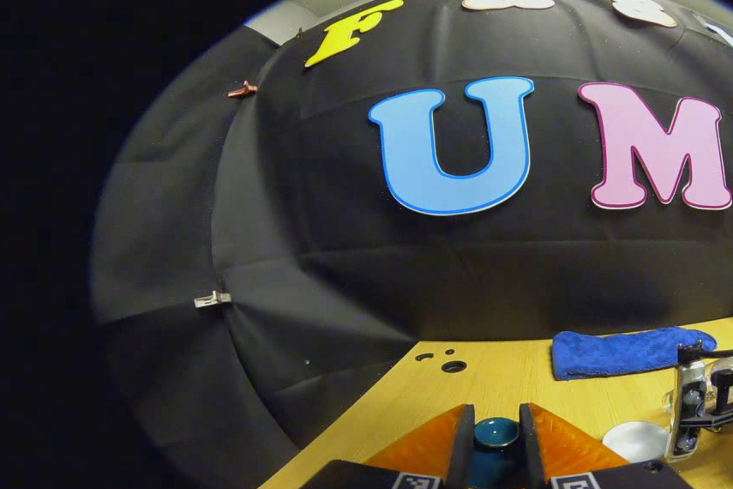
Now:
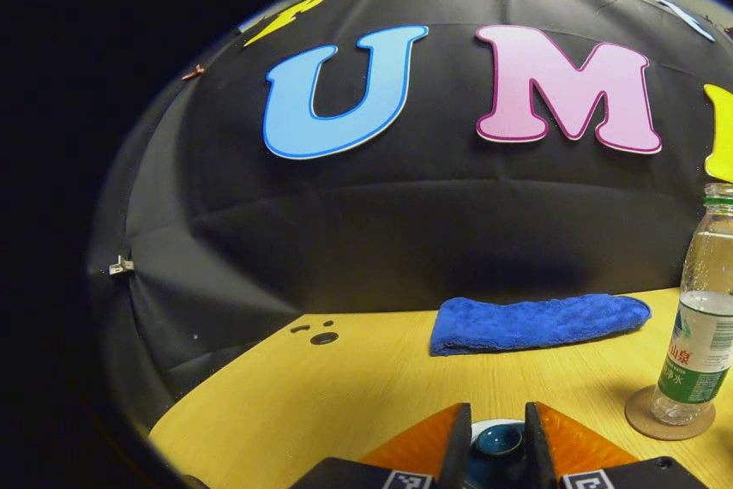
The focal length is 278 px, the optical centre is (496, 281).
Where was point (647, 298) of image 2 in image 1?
[714, 331]
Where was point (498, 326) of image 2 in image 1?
[604, 356]
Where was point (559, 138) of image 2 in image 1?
[654, 202]
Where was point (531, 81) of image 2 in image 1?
[632, 149]
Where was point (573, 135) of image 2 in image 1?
[665, 199]
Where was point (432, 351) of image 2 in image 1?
[556, 377]
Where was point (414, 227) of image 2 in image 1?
[538, 276]
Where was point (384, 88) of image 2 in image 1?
[508, 150]
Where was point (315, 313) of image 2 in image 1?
[429, 341]
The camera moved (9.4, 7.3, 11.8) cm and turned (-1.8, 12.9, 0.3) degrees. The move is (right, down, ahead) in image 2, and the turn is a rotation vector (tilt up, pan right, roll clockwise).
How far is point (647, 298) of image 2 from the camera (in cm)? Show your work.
Match in image 1: (714, 331)
Lens distortion: too large to triangulate
Depth ≈ 52.5 cm
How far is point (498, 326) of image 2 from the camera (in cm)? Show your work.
Match in image 1: (604, 356)
Lens distortion: too large to triangulate
Depth ≈ 42.7 cm
